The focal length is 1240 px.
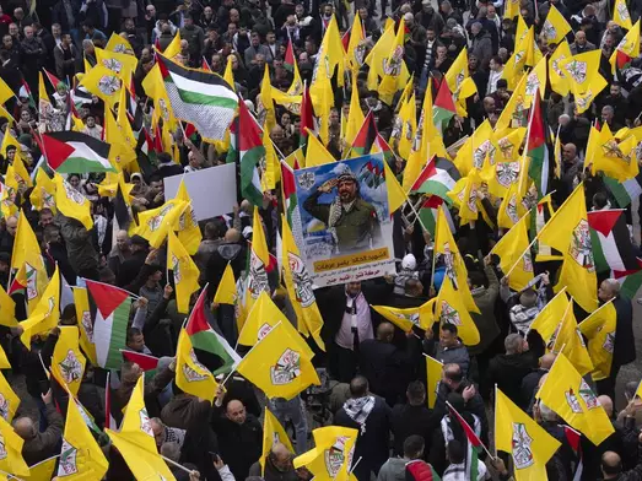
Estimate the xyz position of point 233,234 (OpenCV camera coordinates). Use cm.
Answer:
(-91, -6, 1305)

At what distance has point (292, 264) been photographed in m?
11.6

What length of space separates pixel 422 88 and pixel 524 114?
3501 millimetres

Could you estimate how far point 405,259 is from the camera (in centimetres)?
1253

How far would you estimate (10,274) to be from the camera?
1300 cm

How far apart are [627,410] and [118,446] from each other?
161 inches

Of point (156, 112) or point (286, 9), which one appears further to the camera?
point (286, 9)

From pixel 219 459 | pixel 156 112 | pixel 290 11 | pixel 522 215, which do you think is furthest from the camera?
pixel 290 11

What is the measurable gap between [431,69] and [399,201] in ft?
25.6

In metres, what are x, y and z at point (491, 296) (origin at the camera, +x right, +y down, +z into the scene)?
(1.64, 0.54, 11.97)

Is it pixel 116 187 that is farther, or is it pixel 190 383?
pixel 116 187

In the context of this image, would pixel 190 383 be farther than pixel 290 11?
No

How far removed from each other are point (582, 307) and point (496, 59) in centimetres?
770

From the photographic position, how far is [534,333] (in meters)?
11.3

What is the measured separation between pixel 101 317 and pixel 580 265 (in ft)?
15.1

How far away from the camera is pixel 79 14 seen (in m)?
24.1

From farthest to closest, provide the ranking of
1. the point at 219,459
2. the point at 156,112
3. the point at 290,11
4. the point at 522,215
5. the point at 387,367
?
1. the point at 290,11
2. the point at 156,112
3. the point at 522,215
4. the point at 387,367
5. the point at 219,459

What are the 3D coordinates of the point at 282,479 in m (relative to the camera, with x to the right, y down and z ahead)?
(-0.28, 1.76, 9.15)

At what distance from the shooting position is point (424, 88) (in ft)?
64.5

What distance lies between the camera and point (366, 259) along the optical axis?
12410 mm

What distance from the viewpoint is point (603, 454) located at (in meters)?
9.38

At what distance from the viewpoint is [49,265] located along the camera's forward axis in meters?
13.1

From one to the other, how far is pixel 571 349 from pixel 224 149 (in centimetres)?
639
